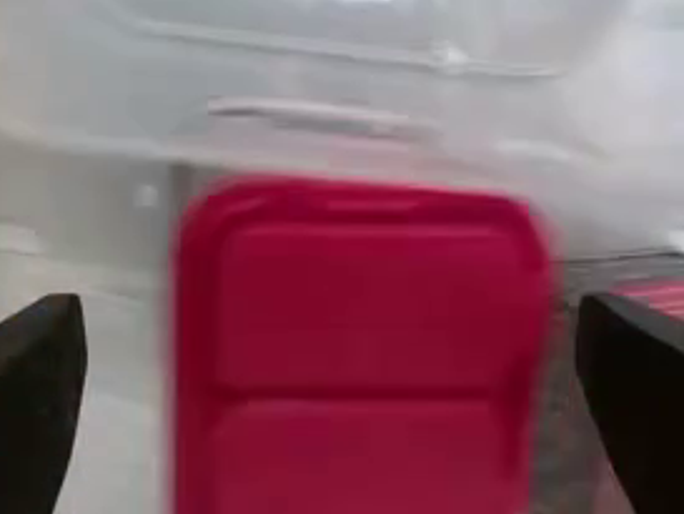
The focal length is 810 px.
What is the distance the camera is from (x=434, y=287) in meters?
0.11

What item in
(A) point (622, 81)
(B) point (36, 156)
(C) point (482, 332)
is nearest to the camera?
(C) point (482, 332)

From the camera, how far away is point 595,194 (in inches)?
7.55

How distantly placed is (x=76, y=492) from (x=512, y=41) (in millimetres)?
142

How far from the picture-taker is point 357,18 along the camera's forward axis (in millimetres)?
168

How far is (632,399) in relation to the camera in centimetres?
9.8

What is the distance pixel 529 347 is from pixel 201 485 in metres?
0.05

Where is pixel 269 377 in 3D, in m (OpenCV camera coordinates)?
(-0.010, 0.016, 0.113)

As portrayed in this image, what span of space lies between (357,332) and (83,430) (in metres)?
0.10

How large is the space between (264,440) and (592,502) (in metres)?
0.08

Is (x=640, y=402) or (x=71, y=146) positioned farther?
(x=71, y=146)

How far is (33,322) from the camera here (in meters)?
0.09

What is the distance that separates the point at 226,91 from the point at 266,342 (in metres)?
0.07

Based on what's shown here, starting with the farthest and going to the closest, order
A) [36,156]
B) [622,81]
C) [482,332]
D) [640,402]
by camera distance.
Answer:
[622,81], [36,156], [482,332], [640,402]

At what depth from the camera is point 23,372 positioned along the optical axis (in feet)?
0.27

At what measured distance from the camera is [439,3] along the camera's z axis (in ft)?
0.56

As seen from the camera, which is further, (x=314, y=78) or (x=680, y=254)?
(x=680, y=254)

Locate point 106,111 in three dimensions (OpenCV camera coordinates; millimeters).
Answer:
(-49, -30, 164)

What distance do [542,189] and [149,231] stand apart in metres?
0.09

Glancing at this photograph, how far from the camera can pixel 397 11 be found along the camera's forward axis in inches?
6.66

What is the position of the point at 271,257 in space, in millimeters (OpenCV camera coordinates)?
(-10, 0, 108)

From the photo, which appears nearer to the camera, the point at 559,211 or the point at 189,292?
the point at 189,292

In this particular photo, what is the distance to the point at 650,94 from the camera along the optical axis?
187 mm
